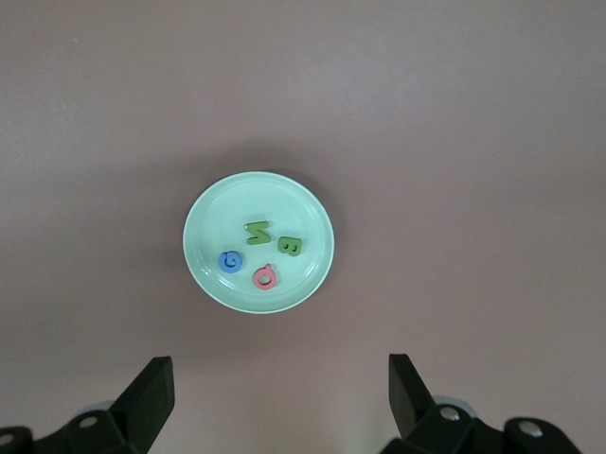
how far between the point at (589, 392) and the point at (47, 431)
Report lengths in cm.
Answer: 88.1 centimeters
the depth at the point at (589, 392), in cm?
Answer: 58.4 centimeters
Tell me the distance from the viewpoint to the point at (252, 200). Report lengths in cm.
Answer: 48.6 centimeters
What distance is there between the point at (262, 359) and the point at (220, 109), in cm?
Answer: 36.8 centimeters
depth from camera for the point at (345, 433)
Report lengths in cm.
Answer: 60.2 centimeters
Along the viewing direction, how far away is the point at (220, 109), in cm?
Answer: 45.7 centimeters
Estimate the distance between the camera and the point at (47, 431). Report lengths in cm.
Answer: 59.5 centimeters
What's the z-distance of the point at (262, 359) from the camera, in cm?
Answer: 56.0 centimeters
